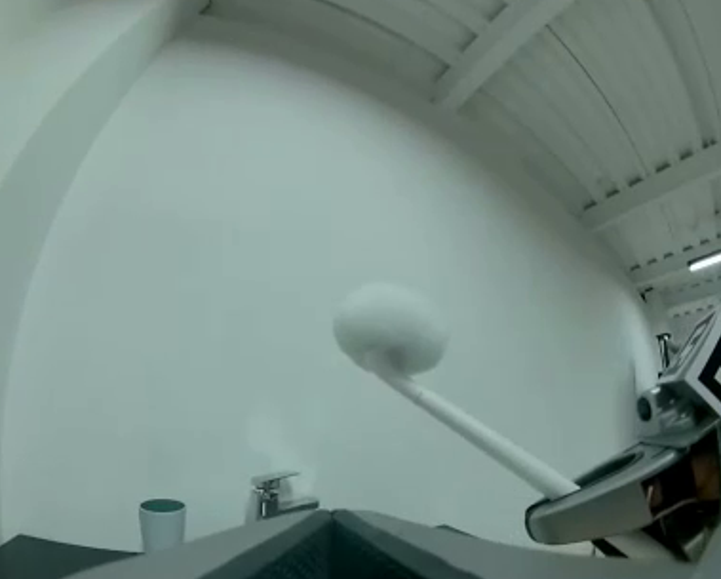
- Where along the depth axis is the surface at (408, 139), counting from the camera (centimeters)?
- 126.1 cm.
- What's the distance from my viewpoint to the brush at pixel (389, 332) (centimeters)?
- 24.7 cm.
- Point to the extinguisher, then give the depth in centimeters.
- The camera can't see the extinguisher from here.
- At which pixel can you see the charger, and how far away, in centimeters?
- This photo doesn't show any charger.
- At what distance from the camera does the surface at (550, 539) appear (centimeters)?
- 12.0 cm.
